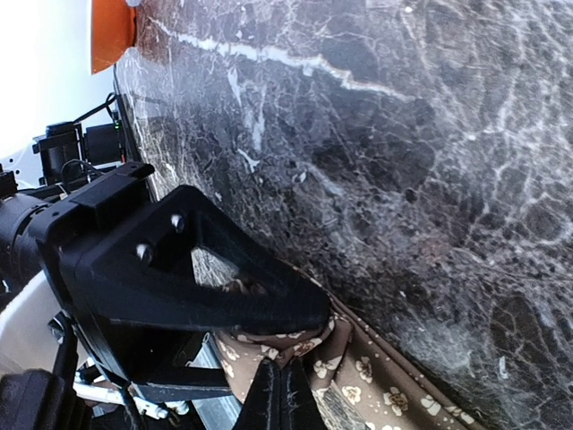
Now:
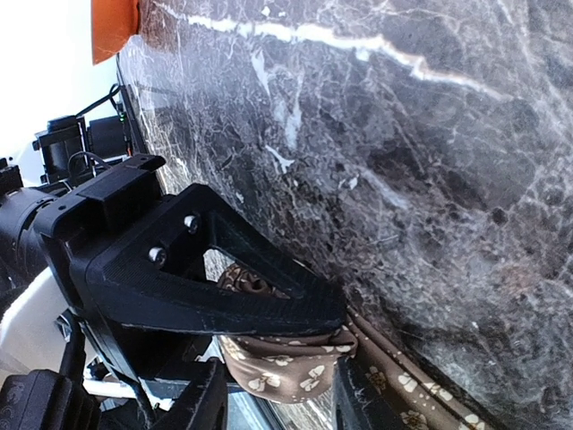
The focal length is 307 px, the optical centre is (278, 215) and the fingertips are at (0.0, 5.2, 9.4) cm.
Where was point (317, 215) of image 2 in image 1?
[277, 207]
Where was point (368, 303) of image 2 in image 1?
[319, 282]
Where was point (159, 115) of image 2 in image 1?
[152, 123]
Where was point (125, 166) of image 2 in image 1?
[116, 174]
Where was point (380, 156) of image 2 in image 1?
[320, 153]
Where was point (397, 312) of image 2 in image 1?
[342, 287]
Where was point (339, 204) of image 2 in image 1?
[293, 196]
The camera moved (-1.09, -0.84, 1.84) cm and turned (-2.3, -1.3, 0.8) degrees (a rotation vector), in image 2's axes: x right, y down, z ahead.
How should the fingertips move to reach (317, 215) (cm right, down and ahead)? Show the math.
In image 1: (277, 207)
Lens distortion: small
Corrected for the turn = (277, 207) rotated by (2.3, 1.3, -0.8) degrees = (284, 195)
Parallax in x = 284 - 317 = -33 px
Pixels from centre = 284 - 278 = 6 px
Depth = (focal length * move right - pixels from centre * move ahead) / parallax = (307 * (-1.09) - 6 * 1.84) / (-33) = (-334.63 - 11.04) / (-33) = -345.67 / (-33) = 10.5 cm
Right of the camera = (x - centre x) * depth / focal length = (317 - 278) * 10.5 / 307 = 1.3 cm
Down from the camera = (y - centre y) * depth / focal length = (215 - 215) * 10.5 / 307 = 0.0 cm
From the fingertips = (right, down, depth) - fingertips = (1.3, 0.0, 10.5) - (0.0, 5.2, 9.4) = (1.3, -5.2, 1.1) cm
Is that point where the fingertips would close? no
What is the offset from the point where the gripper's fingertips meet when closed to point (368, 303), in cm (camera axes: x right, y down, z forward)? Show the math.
In image 1: (319, 282)
Lens distortion: too large to triangulate
Depth ~ 9.3 cm
Right of the camera ~ 2.9 cm
Down from the camera ~ 2.8 cm
From the fingertips = (right, down, depth) - fingertips = (2.9, 2.8, 9.3) - (0.0, 5.2, 9.4) = (2.9, -2.4, -0.1) cm
Is that point where the fingertips would close? no
